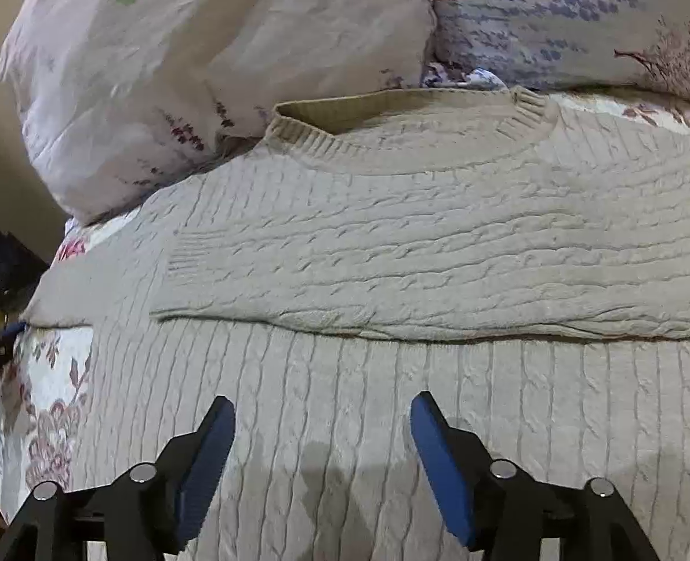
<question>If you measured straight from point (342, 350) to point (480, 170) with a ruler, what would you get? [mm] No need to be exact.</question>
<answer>135</answer>
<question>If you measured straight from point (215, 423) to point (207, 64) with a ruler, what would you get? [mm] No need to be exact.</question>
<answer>249</answer>
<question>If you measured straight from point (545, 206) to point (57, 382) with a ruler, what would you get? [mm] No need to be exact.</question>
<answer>406</answer>
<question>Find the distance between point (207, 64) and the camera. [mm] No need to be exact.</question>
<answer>219</answer>
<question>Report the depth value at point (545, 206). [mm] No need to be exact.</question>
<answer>167</answer>
